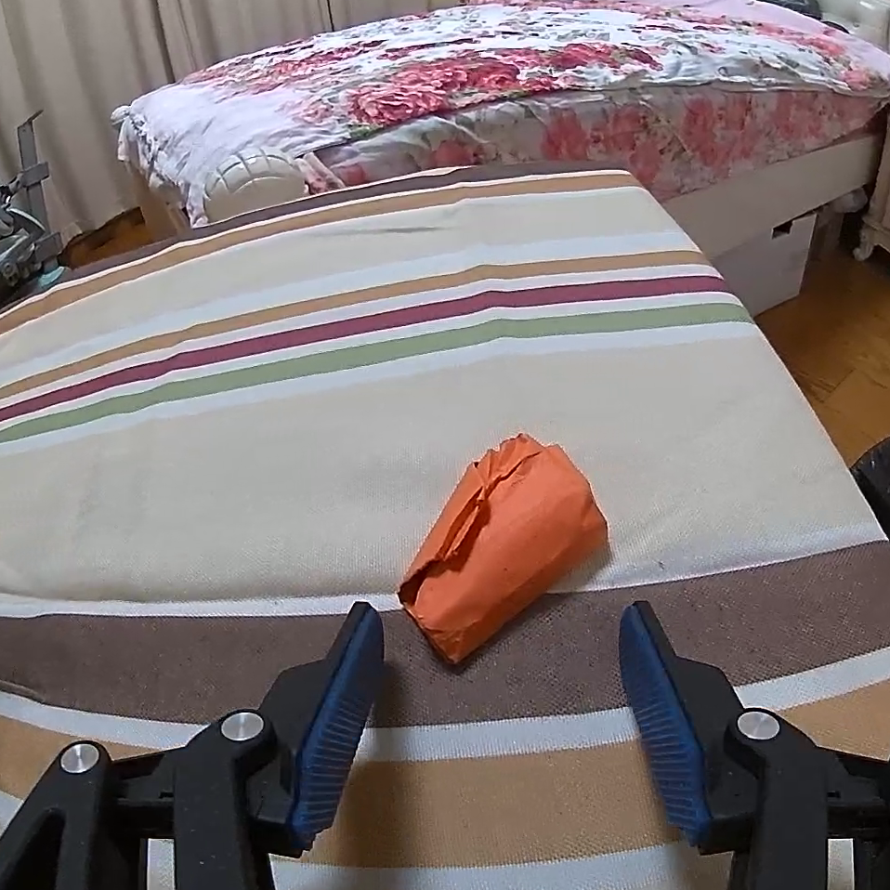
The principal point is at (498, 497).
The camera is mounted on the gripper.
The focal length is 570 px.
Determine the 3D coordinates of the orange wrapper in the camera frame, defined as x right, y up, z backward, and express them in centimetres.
0.4, -1.1, -12.9
